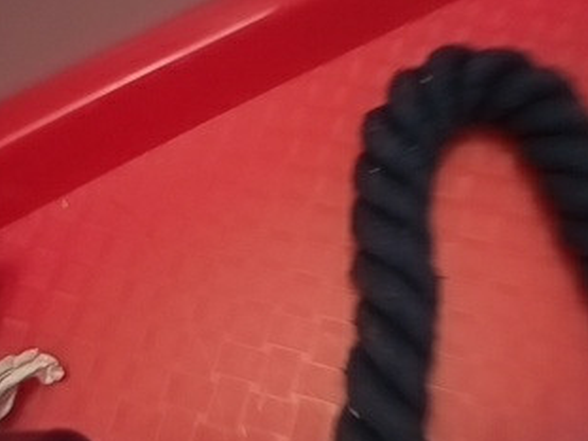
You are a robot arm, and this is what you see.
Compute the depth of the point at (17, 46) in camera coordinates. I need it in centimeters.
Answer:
approximately 13.6 cm
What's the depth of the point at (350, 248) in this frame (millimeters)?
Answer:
approximately 134 mm
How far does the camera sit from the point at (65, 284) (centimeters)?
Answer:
approximately 13.7 cm
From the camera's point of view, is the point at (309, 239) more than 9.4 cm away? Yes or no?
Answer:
yes
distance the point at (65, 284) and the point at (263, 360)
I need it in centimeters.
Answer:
approximately 4.7 cm
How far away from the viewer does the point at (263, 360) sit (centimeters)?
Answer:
approximately 12.7 cm
